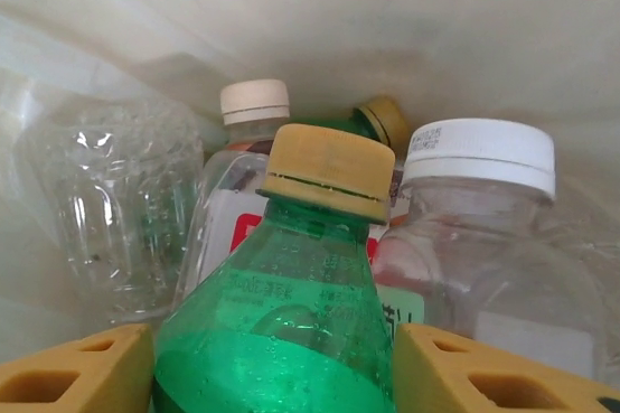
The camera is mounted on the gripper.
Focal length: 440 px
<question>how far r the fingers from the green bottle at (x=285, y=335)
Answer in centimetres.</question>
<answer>Close to 0.8 cm.</answer>
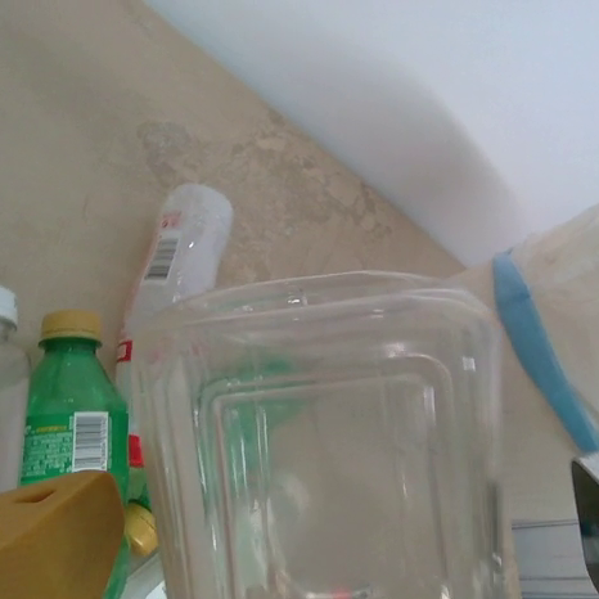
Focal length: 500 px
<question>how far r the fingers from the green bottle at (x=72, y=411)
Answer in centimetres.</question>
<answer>Close to 22.0 cm.</answer>
